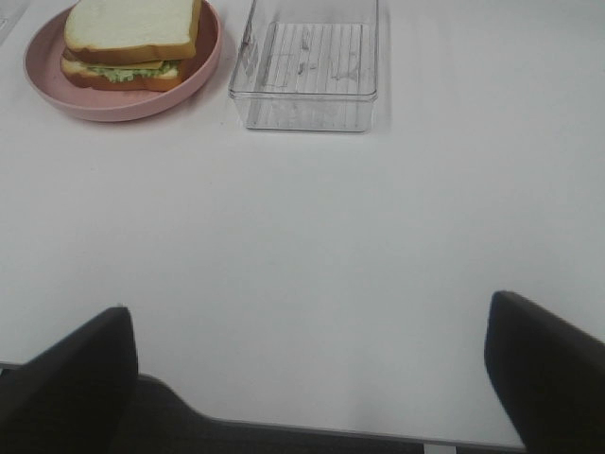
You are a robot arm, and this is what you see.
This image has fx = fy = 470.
(1) The spot at pixel <505, 398>: less than 0.048 m from camera? Answer yes or no.
Solution: no
(2) What margin of depth does the spot at pixel <500, 80> have over the spot at pixel <365, 349> (m)?
Solution: 0.137 m
(3) So how far away from us is the spot at pixel <467, 45> in this picture (m)?
Solution: 0.497 m
(4) Give the depth of the spot at pixel <376, 270> relative to the camera. Use m.
Solution: 0.359 m
(5) How far does the camera sit from the spot at pixel <389, 327> (m)?
Solution: 0.334 m
(6) Depth reading at the spot at pixel <77, 27> (m)?
Solution: 0.466 m
(7) Not the pixel distance, the real one: how far is the spot at pixel <505, 398> from the spot at pixel <365, 349> (m)?
Solution: 0.221 m
